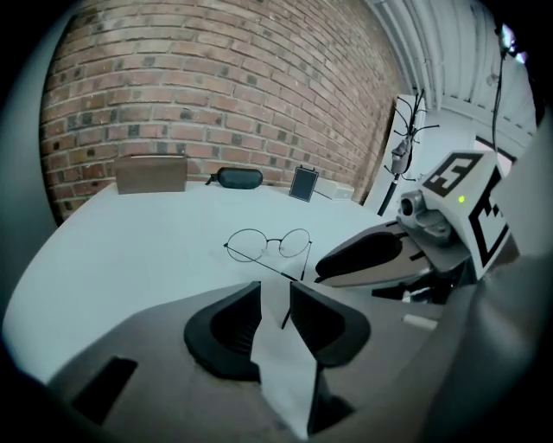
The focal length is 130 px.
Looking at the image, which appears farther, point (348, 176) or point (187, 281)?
point (348, 176)

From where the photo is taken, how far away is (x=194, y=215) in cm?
24.9

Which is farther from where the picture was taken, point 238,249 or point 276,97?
point 276,97

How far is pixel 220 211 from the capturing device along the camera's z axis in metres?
0.289

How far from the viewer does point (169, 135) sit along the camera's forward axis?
1.016 feet

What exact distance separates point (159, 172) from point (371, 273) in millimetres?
453

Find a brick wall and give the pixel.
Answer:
(216,87)

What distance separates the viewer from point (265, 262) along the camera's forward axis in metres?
0.196

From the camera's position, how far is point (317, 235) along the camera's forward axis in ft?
0.996

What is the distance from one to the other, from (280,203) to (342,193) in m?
0.463

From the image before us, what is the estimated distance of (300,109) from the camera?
1.592ft

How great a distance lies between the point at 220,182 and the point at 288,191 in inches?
11.49

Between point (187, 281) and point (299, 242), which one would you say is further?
point (299, 242)

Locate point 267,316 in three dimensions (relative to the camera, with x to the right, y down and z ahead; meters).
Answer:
(-0.010, 0.111, 0.129)

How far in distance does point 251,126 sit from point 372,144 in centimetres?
112.1

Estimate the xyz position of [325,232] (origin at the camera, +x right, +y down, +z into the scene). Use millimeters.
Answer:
(127, 35, 328)

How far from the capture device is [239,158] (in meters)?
0.481

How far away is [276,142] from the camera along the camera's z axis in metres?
0.521
